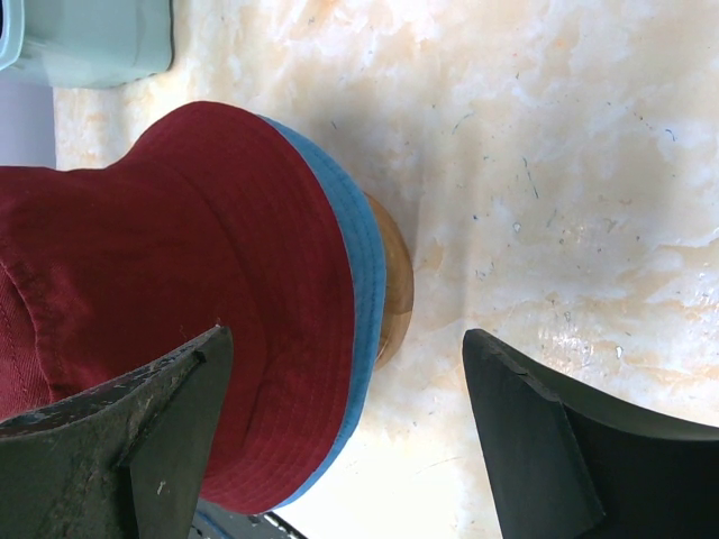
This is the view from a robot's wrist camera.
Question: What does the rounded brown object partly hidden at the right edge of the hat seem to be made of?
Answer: Wood

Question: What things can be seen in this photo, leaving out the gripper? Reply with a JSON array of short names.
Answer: ["hat", "round wooden object", "pale green container", "marble-patterned surface"]

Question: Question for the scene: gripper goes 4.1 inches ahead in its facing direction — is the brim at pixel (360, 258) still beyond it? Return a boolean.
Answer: false

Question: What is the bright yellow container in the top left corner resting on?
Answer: The container in the top left corner is pale blue-green, not yellow, and it rests on the mottled cream surface.

